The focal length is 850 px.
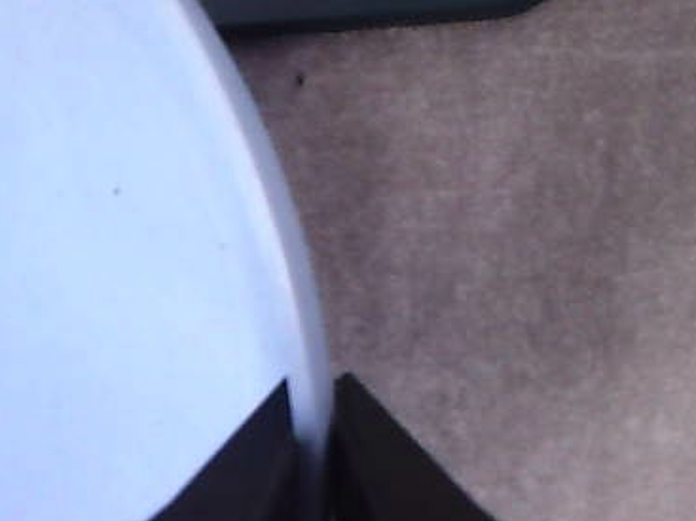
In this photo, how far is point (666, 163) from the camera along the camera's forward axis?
217 mm

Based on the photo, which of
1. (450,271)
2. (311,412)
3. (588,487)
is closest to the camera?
(311,412)

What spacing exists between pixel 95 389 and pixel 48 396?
16 mm

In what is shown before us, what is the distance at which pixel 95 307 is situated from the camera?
0.505 feet

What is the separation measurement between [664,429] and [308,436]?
0.437 ft

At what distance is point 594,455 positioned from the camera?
217mm

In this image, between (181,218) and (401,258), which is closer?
(181,218)

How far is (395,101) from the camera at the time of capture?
251 mm

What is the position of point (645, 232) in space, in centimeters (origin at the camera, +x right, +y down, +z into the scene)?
(7.4, -0.7, 21.8)

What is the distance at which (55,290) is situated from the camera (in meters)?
0.160

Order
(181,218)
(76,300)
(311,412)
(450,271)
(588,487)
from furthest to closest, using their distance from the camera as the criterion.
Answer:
(450,271) > (588,487) > (76,300) > (181,218) > (311,412)

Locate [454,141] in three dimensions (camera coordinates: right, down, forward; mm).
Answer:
(30, -34, 242)

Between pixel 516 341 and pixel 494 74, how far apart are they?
0.074m

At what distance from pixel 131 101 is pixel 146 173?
0.038 ft

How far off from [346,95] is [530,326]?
8.8 centimetres

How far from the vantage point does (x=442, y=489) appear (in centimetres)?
9.2

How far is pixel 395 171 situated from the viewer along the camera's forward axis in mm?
248

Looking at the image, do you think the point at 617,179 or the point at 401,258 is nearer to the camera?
the point at 617,179

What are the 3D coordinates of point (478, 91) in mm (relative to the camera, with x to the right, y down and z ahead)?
(37, -48, 240)

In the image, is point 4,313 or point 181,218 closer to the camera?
point 181,218

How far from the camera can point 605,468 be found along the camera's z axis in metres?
0.216

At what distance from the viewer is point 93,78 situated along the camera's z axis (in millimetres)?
137

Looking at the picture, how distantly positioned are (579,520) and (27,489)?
0.129 meters
